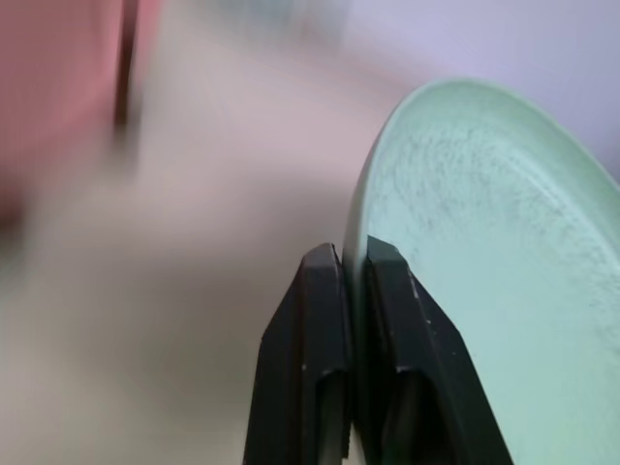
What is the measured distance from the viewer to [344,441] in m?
0.06

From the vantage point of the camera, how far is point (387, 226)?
12.3 cm

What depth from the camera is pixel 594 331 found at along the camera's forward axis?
0.18 meters

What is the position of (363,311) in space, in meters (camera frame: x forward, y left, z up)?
(0.074, -0.011, -0.015)

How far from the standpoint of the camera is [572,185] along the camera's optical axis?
196mm

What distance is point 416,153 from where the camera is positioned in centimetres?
14.0

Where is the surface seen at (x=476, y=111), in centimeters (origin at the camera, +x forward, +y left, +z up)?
(16.3, -7.3, 5.2)

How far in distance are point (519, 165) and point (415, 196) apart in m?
0.08

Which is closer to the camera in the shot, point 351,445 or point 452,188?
point 351,445

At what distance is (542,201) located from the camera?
188 mm

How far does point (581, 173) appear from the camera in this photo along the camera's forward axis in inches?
7.65

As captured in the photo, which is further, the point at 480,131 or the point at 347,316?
the point at 480,131

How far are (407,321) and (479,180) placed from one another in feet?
0.39

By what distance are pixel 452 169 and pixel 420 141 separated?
0.02 m

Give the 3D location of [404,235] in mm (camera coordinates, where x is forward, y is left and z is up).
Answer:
(127, -33, -1)

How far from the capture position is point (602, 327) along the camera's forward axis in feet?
0.59

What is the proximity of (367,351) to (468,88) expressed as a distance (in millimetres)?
128

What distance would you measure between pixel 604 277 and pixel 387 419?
190 mm

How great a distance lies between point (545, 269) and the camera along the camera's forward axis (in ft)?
0.58

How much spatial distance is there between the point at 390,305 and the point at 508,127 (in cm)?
14.8

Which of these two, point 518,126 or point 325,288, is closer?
point 325,288
